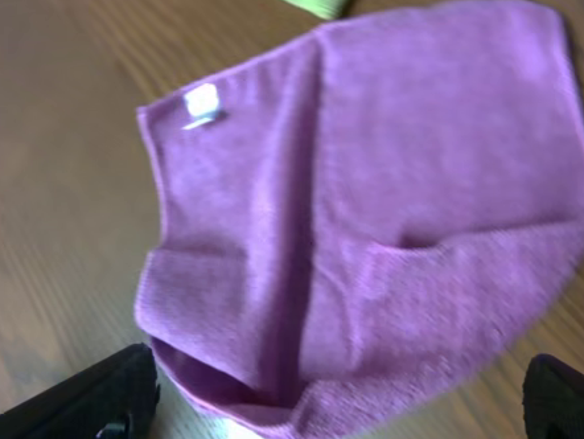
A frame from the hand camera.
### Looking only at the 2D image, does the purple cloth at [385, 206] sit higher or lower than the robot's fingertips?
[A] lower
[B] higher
B

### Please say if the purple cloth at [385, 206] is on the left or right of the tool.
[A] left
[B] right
B

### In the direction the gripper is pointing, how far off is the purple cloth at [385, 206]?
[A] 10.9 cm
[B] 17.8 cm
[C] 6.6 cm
B

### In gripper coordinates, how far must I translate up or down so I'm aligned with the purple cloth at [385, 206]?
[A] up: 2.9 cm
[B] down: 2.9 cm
B

